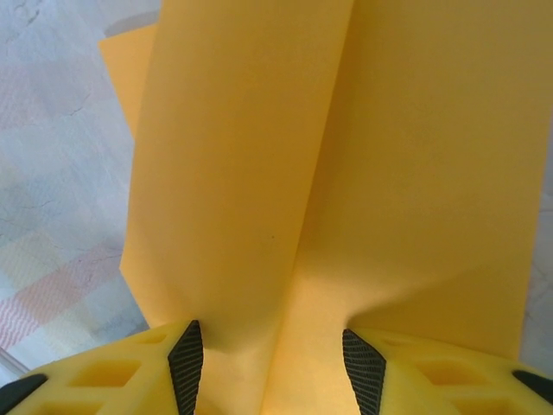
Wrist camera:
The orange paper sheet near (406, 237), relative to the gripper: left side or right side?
Right.
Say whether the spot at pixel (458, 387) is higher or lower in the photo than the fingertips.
Lower.
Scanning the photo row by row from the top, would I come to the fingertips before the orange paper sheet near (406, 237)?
No.
